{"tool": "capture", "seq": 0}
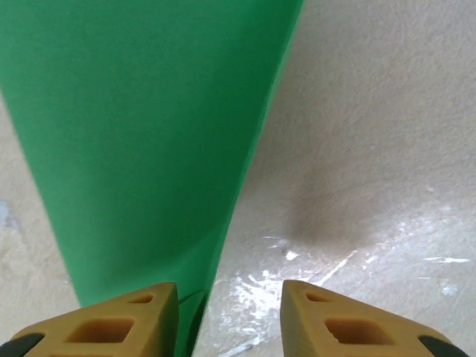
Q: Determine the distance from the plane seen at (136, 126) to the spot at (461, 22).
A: 9.4 centimetres.
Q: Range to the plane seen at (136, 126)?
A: 10.7 centimetres.
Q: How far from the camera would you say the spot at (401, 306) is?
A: 11.1 centimetres.
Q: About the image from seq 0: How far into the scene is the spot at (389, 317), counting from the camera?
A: 7.2 centimetres.
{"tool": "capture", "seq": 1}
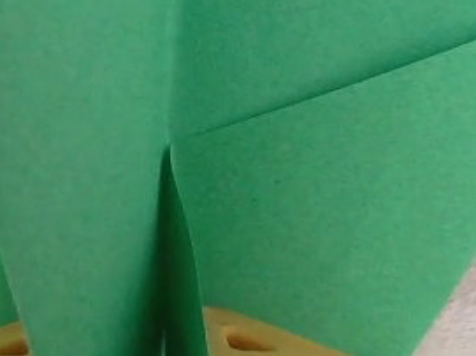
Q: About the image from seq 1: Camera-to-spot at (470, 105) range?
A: 8.7 centimetres.
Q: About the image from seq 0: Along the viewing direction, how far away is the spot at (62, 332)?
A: 6.5 centimetres.
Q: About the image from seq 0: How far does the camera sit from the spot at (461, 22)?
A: 8.5 centimetres.
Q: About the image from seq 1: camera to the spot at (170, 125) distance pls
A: 8.5 centimetres.
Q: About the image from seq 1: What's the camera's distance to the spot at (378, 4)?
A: 8.2 centimetres.
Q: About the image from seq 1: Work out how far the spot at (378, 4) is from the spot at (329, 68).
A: 0.9 centimetres.
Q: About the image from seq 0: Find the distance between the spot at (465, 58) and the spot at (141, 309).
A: 10.0 centimetres.
